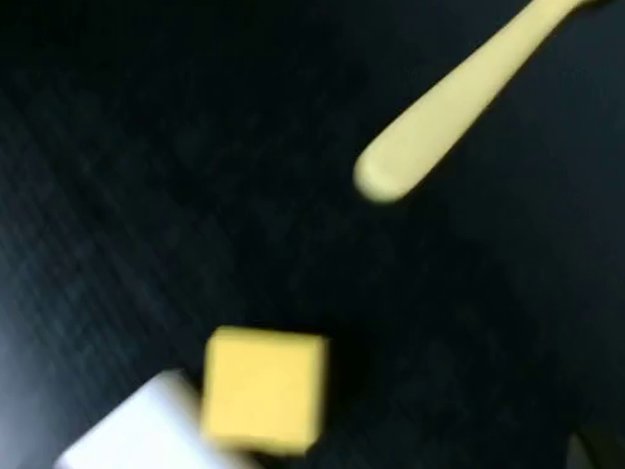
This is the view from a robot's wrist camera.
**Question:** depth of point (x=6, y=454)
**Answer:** Approx. 29.7 centimeters.

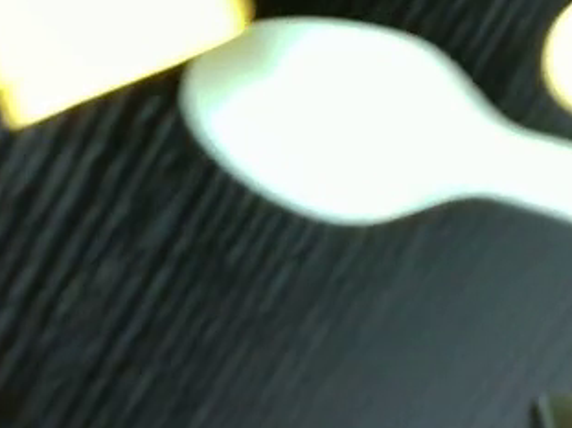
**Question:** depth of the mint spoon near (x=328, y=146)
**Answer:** Approx. 20.3 centimeters.

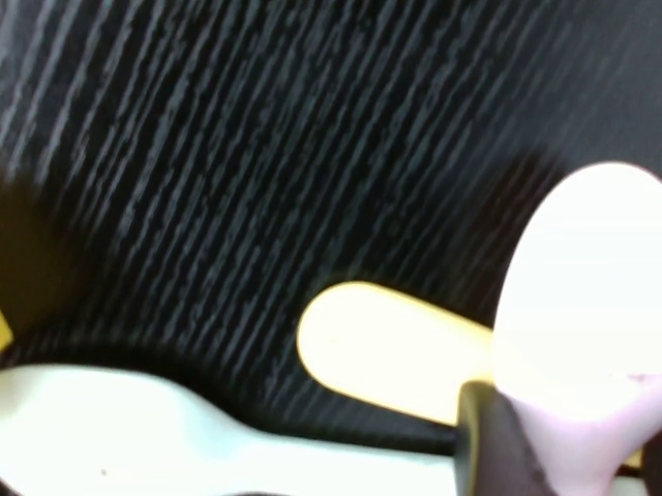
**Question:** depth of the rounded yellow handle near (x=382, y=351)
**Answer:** Approx. 12.6 centimeters.

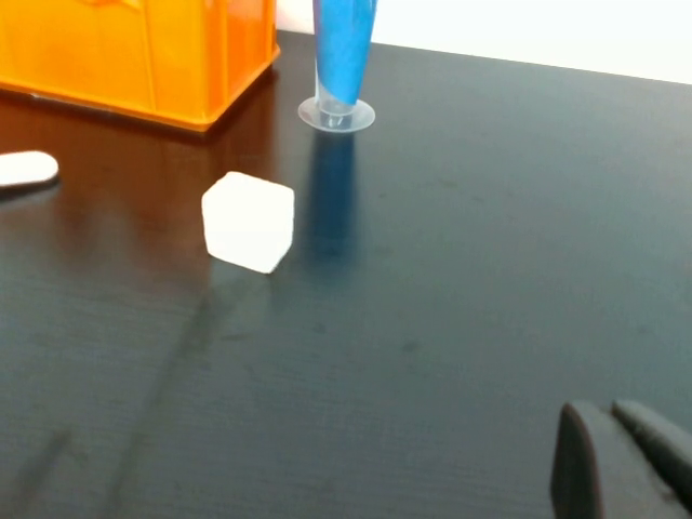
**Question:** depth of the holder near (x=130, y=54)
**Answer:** Approx. 40.4 centimeters.

